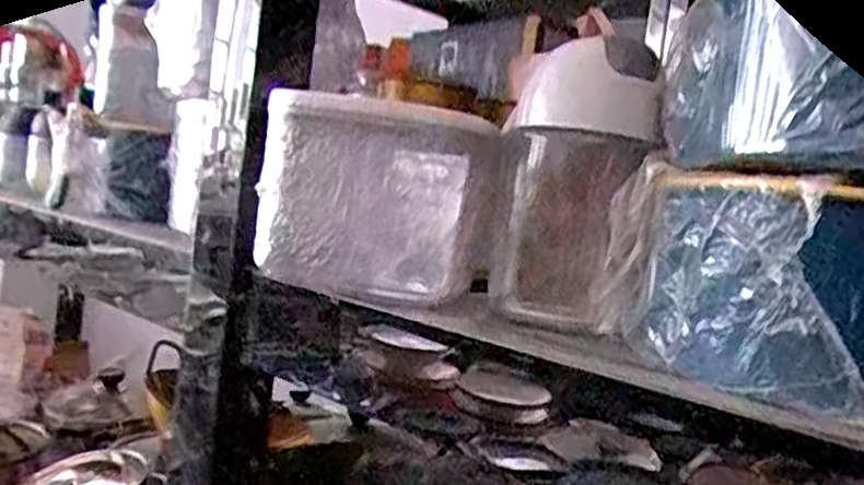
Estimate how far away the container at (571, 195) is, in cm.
35.3
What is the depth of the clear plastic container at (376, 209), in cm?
38.8
